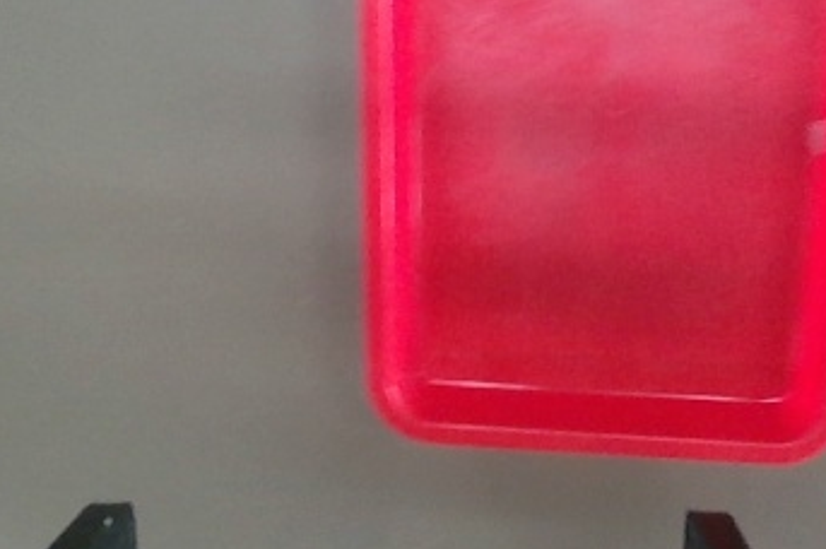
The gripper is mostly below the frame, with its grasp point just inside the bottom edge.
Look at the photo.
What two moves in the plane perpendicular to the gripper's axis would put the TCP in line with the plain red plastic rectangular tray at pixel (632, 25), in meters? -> 0.094 m to the right; 0.109 m up.
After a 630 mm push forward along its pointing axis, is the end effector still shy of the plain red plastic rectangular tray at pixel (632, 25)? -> No.
